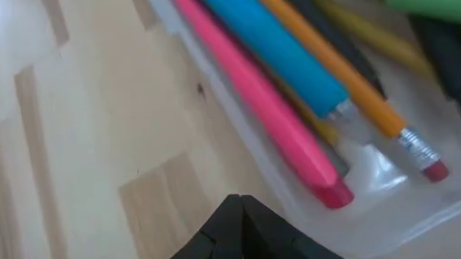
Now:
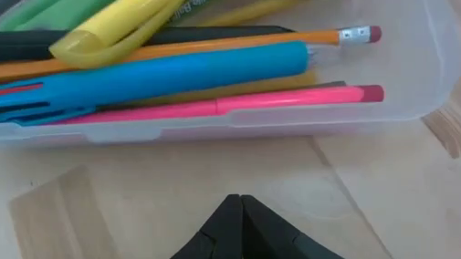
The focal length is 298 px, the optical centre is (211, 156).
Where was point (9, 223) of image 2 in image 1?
[121, 205]
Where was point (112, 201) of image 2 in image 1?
[219, 184]
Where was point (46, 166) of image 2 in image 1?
[151, 150]
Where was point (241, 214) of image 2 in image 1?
on the gripper
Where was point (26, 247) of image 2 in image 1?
[139, 228]
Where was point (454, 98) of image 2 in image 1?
out of view
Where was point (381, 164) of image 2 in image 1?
out of view
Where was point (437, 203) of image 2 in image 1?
out of view
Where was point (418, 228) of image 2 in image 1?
out of view
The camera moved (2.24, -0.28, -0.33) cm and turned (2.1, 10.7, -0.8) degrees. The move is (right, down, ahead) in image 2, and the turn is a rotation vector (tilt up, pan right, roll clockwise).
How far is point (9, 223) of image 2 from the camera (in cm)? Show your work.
Same point in image 1: (121, 205)
Lens distortion: small
With the camera's turn undone = (121, 205) rotated by (-2.1, -10.7, 0.8) degrees = (54, 219)
Shift in x = 54 − 9 = 45 px
Pixels from centre = 54 − 211 = -157 px
Depth = (focal length × move right − pixels from centre × move ahead) / shift = (298 × 2.24 − (-157) × (-0.33)) / 45 = (667.52 − 51.81) / 45 = 615.71 / 45 = 13.7 cm
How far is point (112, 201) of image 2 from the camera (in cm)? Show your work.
Same point in image 1: (219, 184)
Lens distortion: small
With the camera's turn undone = (219, 184) rotated by (-2.1, -10.7, 0.8) degrees = (162, 195)
Shift in x = 162 − 112 = 50 px
Pixels from centre = 162 − 211 = -49 px
Depth = (focal length × move right − pixels from centre × move ahead) / shift = (298 × 2.24 − (-49) × (-0.33)) / 50 = (667.52 − 16.17) / 50 = 651.35 / 50 = 13.0 cm
